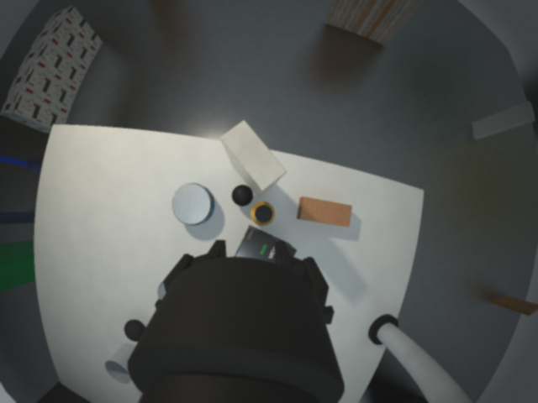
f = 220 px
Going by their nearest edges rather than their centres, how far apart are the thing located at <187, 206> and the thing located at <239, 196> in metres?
0.038
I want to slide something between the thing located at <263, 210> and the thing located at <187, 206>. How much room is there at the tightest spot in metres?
0.075
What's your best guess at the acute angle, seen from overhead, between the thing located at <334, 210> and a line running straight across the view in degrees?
10
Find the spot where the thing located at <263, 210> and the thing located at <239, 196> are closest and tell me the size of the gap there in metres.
0.008
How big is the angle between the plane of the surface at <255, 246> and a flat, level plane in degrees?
0
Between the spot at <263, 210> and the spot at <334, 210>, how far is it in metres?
0.156
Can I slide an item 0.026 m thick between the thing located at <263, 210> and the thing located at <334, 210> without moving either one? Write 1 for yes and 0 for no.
1
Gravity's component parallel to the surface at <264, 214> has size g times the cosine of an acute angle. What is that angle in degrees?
90
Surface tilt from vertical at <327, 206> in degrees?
90
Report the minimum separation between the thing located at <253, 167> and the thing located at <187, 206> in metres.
0.068
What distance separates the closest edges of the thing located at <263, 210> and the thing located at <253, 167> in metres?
0.009
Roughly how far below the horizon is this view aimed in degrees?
85
